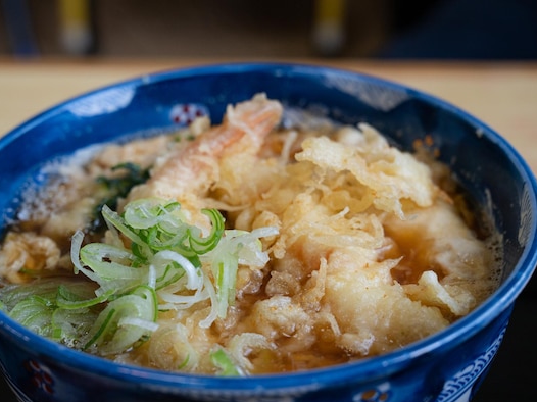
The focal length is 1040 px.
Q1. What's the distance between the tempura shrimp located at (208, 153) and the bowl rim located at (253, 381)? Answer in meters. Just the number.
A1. 0.136

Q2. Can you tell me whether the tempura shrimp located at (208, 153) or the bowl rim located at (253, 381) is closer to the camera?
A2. bowl rim

